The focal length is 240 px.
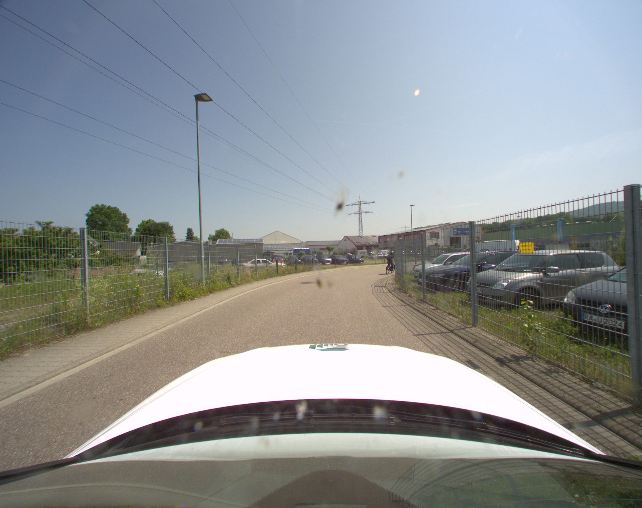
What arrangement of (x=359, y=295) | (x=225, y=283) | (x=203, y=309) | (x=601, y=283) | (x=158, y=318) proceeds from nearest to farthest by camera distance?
(x=601, y=283) → (x=158, y=318) → (x=203, y=309) → (x=359, y=295) → (x=225, y=283)

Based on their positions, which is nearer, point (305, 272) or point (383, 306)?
point (383, 306)

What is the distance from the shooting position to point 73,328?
4746mm

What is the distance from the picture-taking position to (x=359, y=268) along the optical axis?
76.8 ft

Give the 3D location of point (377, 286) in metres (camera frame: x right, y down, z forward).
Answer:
(2.44, 1.58, 11.40)

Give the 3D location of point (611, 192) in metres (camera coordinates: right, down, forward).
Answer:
(2.90, -0.60, 2.43)

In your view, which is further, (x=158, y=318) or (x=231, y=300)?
(x=231, y=300)

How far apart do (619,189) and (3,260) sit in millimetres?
19452

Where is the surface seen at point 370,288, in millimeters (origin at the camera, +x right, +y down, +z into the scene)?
(2013, 1586, 10850)

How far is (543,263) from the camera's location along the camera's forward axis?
3273mm

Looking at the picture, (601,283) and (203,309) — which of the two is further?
(203,309)

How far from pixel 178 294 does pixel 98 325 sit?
2848 millimetres

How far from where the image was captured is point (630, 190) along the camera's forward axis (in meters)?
2.33

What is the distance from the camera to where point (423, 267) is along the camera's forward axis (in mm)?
7278

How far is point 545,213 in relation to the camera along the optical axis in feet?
10.3

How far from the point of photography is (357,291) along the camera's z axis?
9838mm

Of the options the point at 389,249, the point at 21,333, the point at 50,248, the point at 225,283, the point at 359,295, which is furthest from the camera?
the point at 389,249

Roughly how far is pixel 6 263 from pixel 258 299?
39.9ft

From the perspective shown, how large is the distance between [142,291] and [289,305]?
385cm

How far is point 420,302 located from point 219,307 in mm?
5975

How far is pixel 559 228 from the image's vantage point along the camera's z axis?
55686mm

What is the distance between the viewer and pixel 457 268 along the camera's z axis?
5348mm

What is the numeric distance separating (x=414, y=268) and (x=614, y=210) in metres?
5.80
